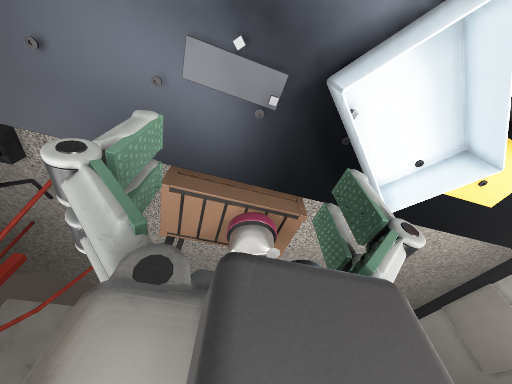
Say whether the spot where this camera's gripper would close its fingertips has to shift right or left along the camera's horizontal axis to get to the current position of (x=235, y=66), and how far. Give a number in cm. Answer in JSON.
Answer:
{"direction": "left", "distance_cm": 4.0}

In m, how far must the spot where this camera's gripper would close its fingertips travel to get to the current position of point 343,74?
0.405

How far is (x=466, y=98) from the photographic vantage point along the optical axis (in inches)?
18.68

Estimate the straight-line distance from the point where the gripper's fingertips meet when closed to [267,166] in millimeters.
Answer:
471

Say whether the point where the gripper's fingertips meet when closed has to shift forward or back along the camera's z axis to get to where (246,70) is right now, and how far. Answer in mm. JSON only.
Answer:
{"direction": "forward", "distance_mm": 302}

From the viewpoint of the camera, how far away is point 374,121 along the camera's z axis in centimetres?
51.4

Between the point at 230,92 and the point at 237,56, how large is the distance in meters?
0.071

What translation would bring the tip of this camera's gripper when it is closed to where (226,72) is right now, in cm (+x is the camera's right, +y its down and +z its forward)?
(-6.0, -24.7, 30.4)

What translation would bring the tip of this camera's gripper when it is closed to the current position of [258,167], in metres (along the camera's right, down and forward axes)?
(0.011, -0.062, 0.467)

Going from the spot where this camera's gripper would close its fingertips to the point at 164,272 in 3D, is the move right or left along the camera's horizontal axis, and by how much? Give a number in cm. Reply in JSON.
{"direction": "left", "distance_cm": 1.7}

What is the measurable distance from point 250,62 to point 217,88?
9.0 cm

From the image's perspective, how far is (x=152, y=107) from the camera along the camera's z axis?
49.7 centimetres

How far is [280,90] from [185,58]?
8.27 inches

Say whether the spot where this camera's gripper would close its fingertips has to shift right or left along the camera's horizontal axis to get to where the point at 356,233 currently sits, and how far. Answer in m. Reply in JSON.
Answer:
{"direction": "right", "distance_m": 0.057}

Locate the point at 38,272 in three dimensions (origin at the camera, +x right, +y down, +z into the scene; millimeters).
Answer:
(-2711, 1003, 2555)

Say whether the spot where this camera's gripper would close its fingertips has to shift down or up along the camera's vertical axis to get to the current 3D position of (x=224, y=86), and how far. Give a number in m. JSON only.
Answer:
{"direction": "up", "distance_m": 0.225}

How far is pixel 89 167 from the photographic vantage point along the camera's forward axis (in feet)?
0.219

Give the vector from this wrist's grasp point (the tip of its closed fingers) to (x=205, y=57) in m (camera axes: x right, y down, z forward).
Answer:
(-0.101, -0.268, 0.287)

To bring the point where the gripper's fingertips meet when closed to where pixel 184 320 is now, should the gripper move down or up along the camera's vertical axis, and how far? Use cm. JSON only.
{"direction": "down", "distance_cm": 3.4}

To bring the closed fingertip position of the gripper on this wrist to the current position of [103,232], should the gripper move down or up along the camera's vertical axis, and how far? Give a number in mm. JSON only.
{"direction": "down", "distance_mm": 21}
